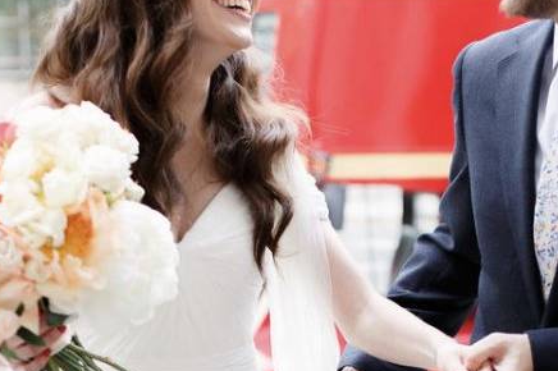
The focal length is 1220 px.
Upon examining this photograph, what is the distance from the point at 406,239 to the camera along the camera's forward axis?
188 inches

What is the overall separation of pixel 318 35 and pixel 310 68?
150mm

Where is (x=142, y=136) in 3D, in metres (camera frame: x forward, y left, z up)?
(2.32, 0.26, 0.09)

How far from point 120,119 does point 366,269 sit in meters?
2.61

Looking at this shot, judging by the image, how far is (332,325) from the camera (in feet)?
8.49

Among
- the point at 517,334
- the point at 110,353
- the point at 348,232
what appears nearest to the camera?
the point at 517,334

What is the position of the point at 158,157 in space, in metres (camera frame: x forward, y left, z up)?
(2.31, 0.23, 0.05)

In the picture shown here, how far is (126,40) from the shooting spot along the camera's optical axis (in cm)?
234

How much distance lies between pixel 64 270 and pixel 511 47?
0.97m

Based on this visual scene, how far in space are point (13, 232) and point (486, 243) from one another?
2.78ft

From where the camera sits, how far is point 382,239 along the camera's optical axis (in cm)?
479

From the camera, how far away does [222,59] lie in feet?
7.78

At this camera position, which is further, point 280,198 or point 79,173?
point 280,198

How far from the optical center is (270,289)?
257 cm

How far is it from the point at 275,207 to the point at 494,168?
49 centimetres

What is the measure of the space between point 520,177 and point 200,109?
2.32 feet

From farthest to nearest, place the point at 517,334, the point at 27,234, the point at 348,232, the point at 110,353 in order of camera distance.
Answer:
the point at 348,232 > the point at 110,353 > the point at 517,334 > the point at 27,234

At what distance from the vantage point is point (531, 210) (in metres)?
2.00

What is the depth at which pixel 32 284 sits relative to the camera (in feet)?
5.40

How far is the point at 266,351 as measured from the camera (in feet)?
14.9

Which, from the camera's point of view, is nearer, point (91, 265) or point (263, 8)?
point (91, 265)

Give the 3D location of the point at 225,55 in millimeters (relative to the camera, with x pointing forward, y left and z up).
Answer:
(2361, 103, 252)
